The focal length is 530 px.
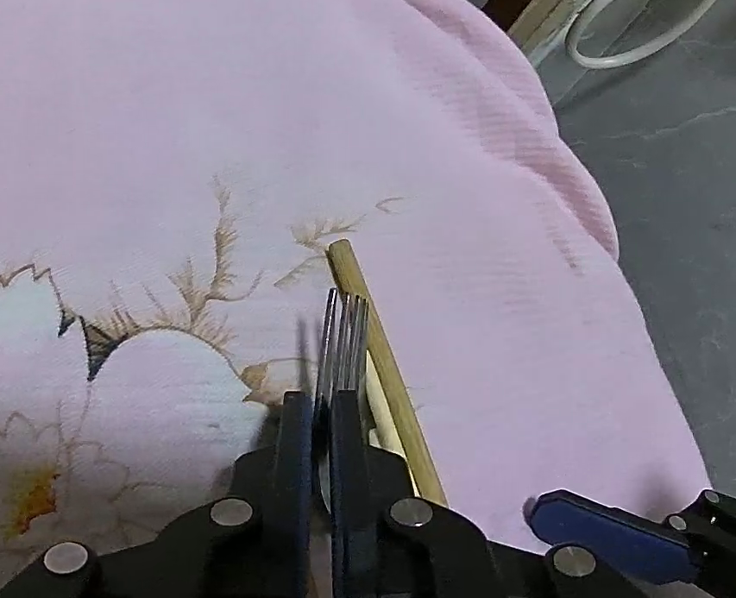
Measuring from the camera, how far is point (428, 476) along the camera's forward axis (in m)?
0.138

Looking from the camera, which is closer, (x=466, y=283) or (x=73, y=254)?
(x=73, y=254)

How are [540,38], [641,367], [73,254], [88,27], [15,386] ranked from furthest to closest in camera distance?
[540,38]
[641,367]
[88,27]
[73,254]
[15,386]

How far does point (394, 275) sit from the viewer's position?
17.7cm

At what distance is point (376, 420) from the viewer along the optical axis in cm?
14.3

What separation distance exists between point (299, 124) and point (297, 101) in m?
0.014

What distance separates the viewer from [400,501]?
8.5 centimetres

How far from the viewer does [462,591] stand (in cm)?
6.5

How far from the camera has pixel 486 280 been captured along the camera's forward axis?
203 millimetres

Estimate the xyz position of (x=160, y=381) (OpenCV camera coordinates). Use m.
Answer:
(-0.047, 0.019, 0.113)

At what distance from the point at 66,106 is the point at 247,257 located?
74 mm

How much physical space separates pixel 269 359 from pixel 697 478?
0.222 metres

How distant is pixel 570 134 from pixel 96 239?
2.957ft

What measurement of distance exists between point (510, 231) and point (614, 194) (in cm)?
67.2

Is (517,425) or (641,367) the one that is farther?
(641,367)

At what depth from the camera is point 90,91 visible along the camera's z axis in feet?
0.465

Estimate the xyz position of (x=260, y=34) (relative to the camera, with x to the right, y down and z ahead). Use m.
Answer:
(-0.044, -0.113, 0.204)

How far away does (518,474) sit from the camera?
0.527ft

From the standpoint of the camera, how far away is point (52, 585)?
56 millimetres

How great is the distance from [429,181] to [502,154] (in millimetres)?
69

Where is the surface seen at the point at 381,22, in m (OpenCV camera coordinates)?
(0.010, -0.148, 0.258)

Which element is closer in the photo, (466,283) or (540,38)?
(466,283)

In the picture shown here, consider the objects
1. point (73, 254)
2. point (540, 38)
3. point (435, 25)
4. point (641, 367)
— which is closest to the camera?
point (73, 254)
